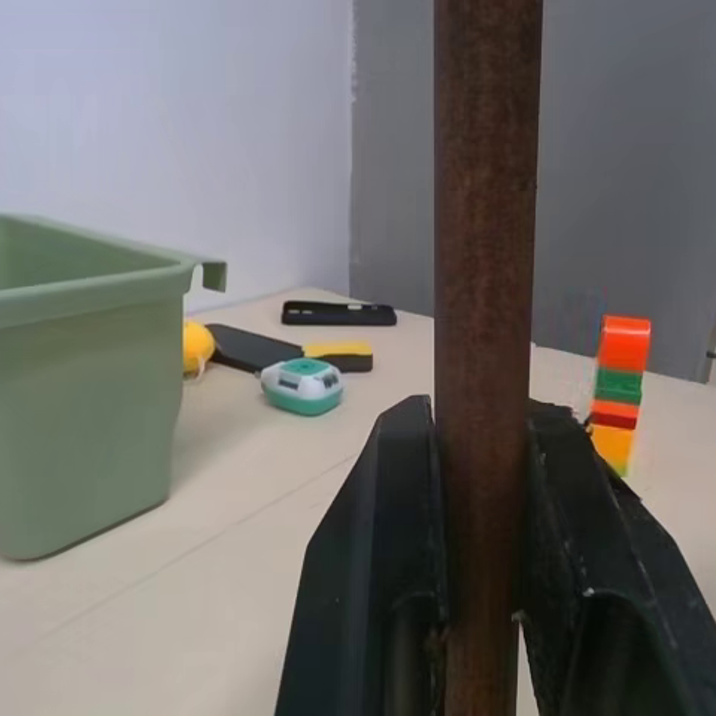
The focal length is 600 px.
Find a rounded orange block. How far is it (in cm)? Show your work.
Location: (627, 336)
Edges: (621, 369), (628, 318)
Size in the image = √((628 − 621)² + (369 − 318)²) = 51 px
Actual size ≈ 3.5 cm
Depth = focal length × actual size / size in the image = 600 × 3.5 / 51 = 41.2 cm
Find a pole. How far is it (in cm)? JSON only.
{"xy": [487, 38], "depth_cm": 6.5}
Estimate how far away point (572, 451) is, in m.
0.074
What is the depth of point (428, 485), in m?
0.067
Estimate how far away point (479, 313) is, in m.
0.071
